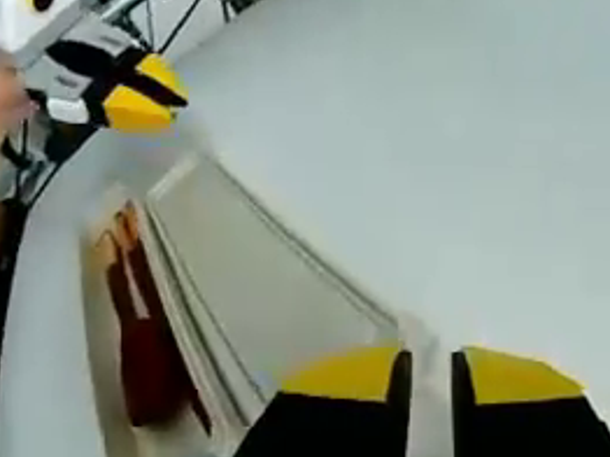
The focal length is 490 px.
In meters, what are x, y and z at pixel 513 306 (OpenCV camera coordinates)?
(0.061, 0.026, 0.139)

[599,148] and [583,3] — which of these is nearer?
[599,148]

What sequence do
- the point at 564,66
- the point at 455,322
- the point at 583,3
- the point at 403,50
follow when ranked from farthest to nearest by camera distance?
the point at 403,50 > the point at 583,3 > the point at 564,66 > the point at 455,322

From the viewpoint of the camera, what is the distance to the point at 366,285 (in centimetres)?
18.0

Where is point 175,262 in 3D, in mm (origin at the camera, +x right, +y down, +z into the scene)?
(-70, 20, 261)

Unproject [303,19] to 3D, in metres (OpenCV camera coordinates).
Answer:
(-0.007, -0.205, 0.462)

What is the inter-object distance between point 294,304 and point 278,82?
0.739 ft

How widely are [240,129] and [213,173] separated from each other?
4.6 cm

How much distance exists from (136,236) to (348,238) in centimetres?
15.2

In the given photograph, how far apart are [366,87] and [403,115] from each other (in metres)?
0.05

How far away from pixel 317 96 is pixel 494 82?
5.03 inches

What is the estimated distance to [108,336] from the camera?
0.24m

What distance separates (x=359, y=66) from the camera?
1.029 ft

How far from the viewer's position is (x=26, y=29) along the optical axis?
29.4 centimetres

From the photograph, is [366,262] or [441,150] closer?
[366,262]

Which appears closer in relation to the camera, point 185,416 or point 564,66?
point 185,416

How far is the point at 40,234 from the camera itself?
44.0cm

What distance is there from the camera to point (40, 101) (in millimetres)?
320

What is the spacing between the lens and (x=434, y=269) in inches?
6.58

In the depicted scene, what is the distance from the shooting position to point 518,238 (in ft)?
0.51

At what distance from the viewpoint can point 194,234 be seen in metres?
0.27

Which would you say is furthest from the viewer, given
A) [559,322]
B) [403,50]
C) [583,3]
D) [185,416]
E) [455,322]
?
[403,50]

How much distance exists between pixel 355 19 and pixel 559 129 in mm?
259
